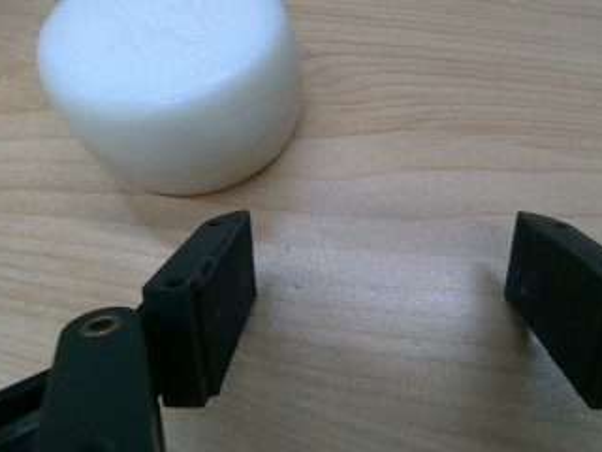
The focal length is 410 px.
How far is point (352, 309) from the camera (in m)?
0.104
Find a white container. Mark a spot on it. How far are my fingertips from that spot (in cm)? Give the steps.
Where the fingertips would meet: pixel (379, 249), depth ≈ 11.2 cm
White container: pixel (170, 89), depth ≈ 9.1 cm
Ahead = object depth - fingertip depth = 9.1 - 11.2 = -2.1 cm
Right of the fingertips ≈ -4.8 cm
Down from the fingertips ≈ -3.7 cm
Distance = √(ahead² + right² + down²) = √((-2.1)² + (-4.8)² + (-3.7)²) = 6.4 cm
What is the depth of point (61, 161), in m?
0.126
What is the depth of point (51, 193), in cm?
12.0
